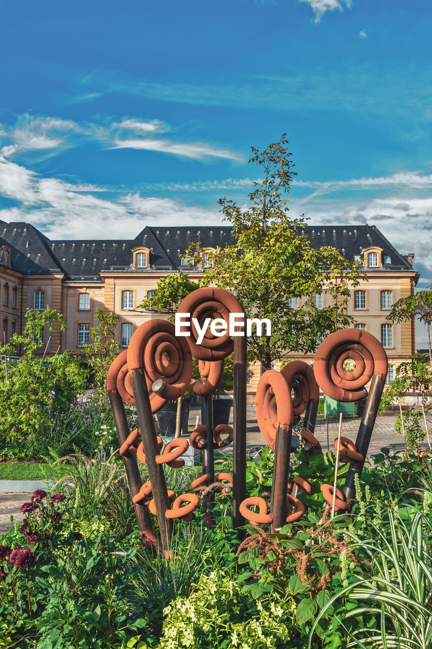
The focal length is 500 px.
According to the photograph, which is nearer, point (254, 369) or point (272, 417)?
point (272, 417)

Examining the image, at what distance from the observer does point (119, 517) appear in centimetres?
387

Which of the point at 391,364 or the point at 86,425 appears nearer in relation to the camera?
the point at 86,425

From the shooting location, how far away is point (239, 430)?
335 centimetres

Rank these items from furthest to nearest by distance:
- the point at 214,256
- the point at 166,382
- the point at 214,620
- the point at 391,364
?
the point at 391,364 → the point at 214,256 → the point at 166,382 → the point at 214,620

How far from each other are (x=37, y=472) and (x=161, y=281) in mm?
6850

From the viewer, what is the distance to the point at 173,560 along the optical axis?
2818 mm

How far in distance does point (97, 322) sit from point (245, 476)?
37.5 metres

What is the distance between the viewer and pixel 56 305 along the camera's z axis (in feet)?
135

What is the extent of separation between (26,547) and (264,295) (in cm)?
829

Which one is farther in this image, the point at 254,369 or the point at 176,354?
the point at 254,369

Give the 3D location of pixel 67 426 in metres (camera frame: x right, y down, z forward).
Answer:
(-2.75, 1.88, 9.23)

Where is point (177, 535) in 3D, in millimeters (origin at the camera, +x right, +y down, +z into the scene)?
(-252, 1377, 3264)

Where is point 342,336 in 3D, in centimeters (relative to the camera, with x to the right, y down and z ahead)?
(86, 8, 339)

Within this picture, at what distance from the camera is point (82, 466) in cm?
443

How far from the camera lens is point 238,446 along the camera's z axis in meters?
3.34

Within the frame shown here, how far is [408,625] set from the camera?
2062 mm

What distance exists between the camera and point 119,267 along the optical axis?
3972cm

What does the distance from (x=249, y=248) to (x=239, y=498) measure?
8.34 meters

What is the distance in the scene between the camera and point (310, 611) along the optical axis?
2074 mm

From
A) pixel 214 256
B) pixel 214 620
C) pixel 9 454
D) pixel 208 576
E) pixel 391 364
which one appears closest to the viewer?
pixel 214 620

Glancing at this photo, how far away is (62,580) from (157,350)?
5.05 feet

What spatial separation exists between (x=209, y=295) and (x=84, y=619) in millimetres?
2042
